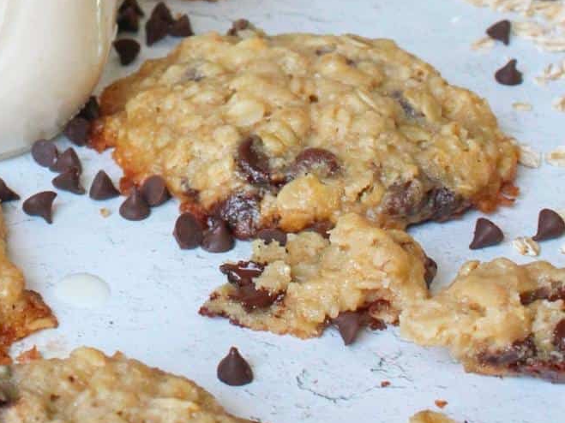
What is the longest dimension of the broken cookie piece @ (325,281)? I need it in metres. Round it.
0.05 meters.
